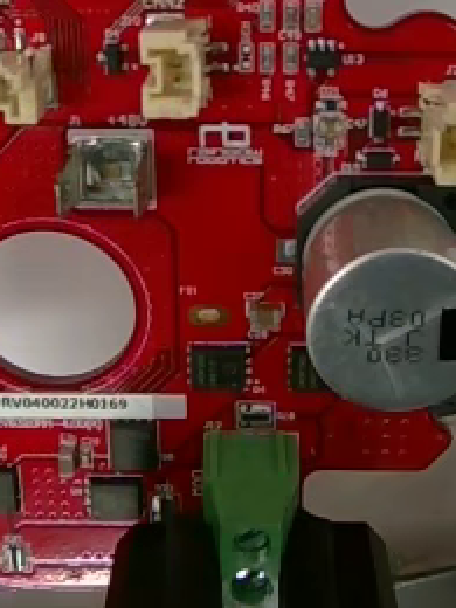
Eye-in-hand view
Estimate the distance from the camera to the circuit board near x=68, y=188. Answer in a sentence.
It's roughly 3.8 inches from the lens.
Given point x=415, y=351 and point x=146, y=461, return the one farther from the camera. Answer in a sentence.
The more distant is point x=146, y=461.
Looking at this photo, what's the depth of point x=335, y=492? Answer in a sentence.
I'd estimate 5.6 inches.
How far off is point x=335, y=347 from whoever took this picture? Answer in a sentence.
I'd estimate 3.6 inches.
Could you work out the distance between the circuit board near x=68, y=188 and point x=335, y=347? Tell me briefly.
Straight line: 1.3 inches.
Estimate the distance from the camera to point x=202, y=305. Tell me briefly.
About 4.2 inches.
